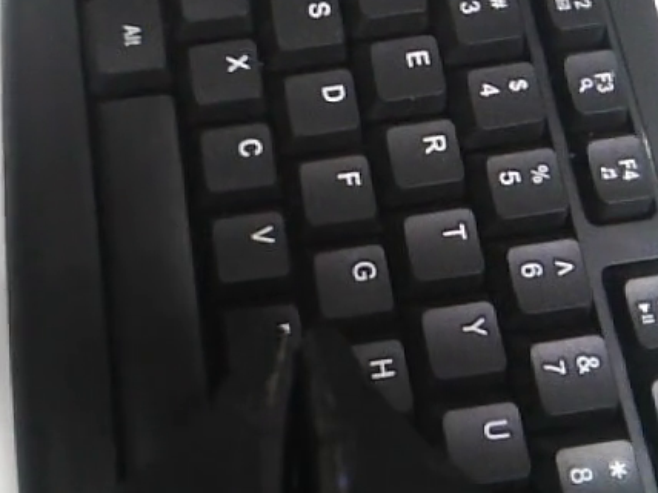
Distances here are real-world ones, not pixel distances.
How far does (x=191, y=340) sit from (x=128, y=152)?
4.0 centimetres

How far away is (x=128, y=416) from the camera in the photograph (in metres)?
0.14

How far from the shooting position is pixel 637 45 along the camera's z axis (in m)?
0.17

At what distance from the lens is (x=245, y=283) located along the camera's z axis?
147 millimetres

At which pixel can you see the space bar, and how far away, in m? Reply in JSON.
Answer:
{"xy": [148, 226], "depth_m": 0.148}

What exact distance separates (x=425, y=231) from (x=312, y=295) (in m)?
0.03

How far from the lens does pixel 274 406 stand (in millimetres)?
91

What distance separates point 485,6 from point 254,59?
50 mm

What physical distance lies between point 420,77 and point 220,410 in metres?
0.09

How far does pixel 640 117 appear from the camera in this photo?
0.16 m

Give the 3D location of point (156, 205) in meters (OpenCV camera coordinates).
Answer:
(-0.034, -0.008, 0.149)

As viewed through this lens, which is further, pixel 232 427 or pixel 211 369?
pixel 211 369

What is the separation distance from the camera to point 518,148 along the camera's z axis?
157 mm

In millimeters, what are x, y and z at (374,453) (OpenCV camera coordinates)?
(5, 21, 80)

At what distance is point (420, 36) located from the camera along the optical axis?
160mm

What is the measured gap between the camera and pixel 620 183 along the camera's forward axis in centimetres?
15.4

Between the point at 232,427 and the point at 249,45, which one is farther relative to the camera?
the point at 249,45
